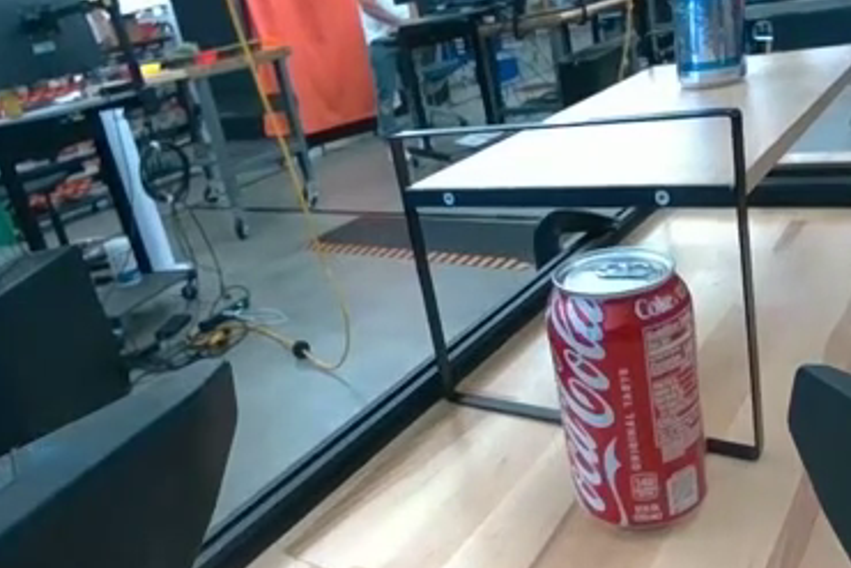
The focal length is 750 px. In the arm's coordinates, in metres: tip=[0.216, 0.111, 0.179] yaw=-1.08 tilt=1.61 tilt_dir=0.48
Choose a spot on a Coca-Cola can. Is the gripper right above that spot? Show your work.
Coca-Cola can: at (622, 329)
Spot straight below the gripper: below the picture
Gap right in the picture ≈ 0.047 m
Gap up in the picture ≈ 0.188 m
Picture right, in the arm's axes = (cos(yaw), sin(yaw)) = (cos(-1.08), sin(-1.08)) = (0.471, -0.882)
Picture up, in the arm's axes = (-sin(yaw), cos(yaw)) = (0.882, 0.471)
Move = gap right × picture right + gap up × picture up = 0.047 × (0.471, -0.882) + 0.188 × (0.882, 0.471) = (0.188, 0.047) m
Target = tip + move = (0.216, 0.111) + (0.188, 0.047) = (0.404, 0.158) m
Distance to move = √(0.188² + 0.047²) = 0.194 m
Lined up (within 0.02 m)? 0.194 ≥ 0.02, so no
